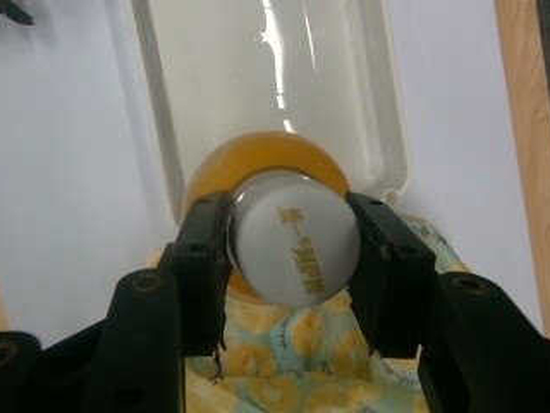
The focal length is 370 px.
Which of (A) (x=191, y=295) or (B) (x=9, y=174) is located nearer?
(A) (x=191, y=295)

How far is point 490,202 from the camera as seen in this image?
0.392 metres

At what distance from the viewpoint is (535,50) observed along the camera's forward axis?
42.0 cm

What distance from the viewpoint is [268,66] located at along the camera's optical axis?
1.056 feet

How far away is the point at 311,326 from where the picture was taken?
1.125 ft

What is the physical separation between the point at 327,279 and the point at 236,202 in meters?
0.031

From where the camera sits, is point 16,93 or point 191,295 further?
point 16,93

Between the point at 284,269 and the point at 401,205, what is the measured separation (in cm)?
30.1

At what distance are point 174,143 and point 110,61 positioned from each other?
0.082m

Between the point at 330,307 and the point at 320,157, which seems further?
the point at 330,307

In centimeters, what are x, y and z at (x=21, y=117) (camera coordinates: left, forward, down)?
(19.8, 27.7, -6.9)

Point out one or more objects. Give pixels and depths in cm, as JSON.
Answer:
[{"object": "white cap", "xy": [294, 250], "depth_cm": 9.1}]

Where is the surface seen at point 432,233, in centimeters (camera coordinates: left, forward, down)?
(-12.0, 29.5, 2.1)

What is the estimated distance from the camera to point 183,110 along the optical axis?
30.6 centimetres

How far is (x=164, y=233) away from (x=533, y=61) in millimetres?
426

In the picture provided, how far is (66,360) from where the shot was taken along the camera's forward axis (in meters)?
0.062

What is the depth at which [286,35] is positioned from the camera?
1.062 feet

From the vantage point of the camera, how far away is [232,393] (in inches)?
10.79
